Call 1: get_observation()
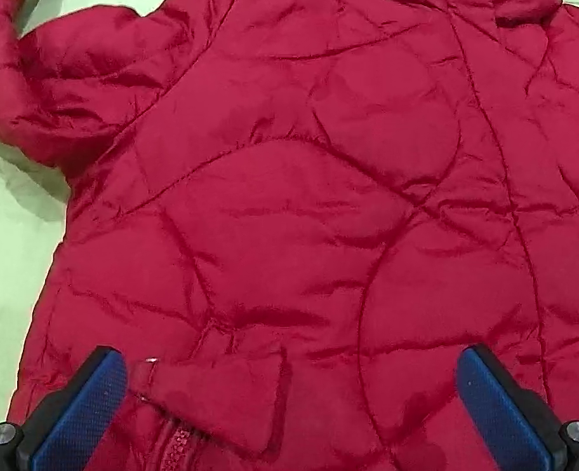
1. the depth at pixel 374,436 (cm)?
12.5 centimeters
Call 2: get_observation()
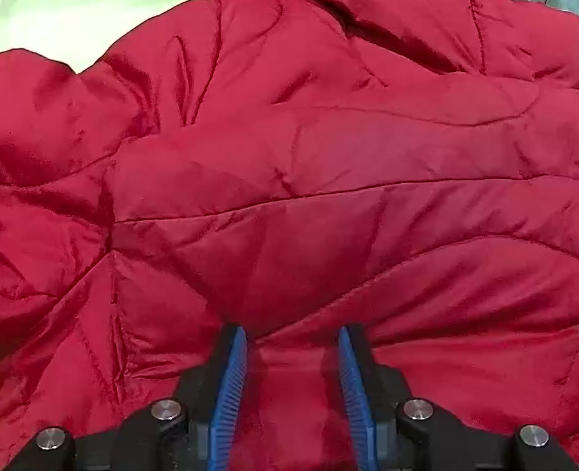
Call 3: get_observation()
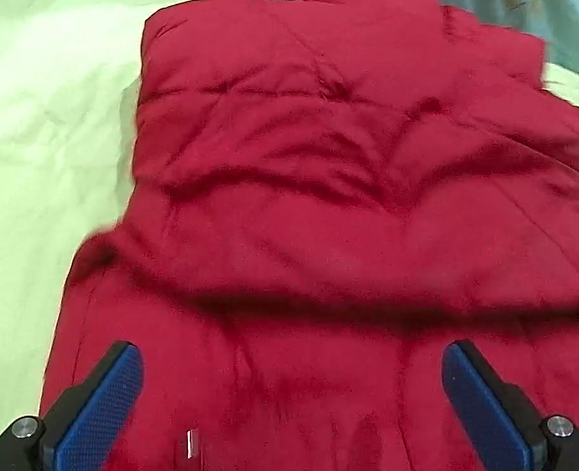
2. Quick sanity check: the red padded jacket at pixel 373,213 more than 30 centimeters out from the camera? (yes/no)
No
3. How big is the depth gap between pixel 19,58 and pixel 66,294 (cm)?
9.1 centimeters
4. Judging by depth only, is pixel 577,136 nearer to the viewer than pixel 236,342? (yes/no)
No
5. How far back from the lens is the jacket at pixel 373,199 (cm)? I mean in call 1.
17.4 centimeters
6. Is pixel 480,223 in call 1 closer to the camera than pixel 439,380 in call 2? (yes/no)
No
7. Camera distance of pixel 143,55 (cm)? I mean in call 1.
20.8 centimeters
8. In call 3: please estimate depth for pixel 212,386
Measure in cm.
14.7 centimeters
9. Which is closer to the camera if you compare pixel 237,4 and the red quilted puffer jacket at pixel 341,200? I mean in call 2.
The red quilted puffer jacket at pixel 341,200
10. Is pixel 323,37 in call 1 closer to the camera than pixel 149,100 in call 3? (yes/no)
No
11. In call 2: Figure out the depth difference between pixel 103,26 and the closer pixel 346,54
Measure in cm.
3.1 centimeters
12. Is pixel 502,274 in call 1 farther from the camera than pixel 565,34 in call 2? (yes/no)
No
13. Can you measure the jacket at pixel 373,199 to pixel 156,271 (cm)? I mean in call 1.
10.1 centimeters
